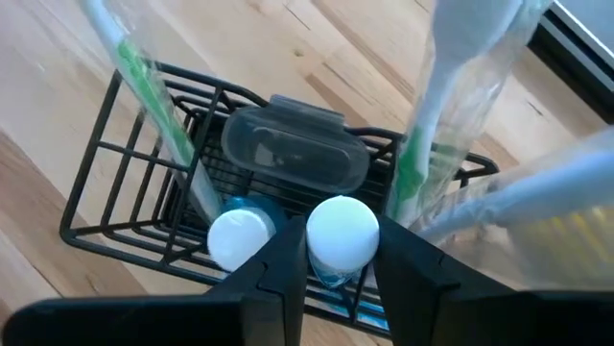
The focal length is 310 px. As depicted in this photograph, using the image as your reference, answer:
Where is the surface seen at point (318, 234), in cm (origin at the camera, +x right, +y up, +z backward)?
(0.1, -1.7, -8.6)

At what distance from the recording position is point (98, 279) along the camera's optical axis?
20.2 cm

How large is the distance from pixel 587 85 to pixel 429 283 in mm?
248

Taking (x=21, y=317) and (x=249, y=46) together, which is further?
(x=249, y=46)

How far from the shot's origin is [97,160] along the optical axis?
0.682 ft

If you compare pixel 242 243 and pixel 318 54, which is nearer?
pixel 242 243

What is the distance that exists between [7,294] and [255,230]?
0.682 feet

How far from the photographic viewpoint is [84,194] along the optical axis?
20.6 cm

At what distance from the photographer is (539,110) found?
22.0 centimetres

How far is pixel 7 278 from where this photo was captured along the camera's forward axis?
20.0 centimetres

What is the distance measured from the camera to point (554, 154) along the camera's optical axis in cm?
21.5

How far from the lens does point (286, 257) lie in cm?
7.3

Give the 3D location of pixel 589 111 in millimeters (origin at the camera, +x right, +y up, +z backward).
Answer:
(197, 44, -221)

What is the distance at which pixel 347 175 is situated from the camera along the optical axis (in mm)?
119

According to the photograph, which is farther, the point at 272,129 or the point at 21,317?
the point at 272,129

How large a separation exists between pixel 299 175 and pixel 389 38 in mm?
151
